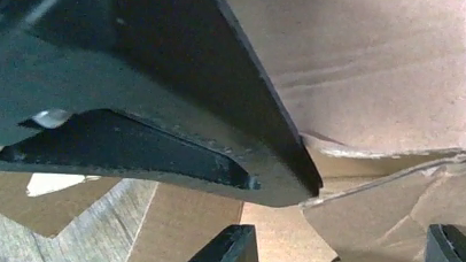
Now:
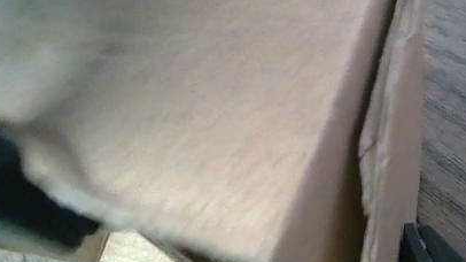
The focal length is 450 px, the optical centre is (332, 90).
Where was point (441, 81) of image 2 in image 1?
hidden
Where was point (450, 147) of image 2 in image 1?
hidden
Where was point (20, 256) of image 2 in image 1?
[39, 261]
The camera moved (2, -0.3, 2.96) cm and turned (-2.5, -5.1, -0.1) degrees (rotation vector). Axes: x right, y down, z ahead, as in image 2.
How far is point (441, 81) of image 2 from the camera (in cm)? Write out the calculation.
Same point in image 1: hidden, so can't triangulate
Depth: about 17.5 cm
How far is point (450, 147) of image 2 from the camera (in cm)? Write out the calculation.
Same point in image 1: hidden, so can't triangulate
Depth: about 15.9 cm
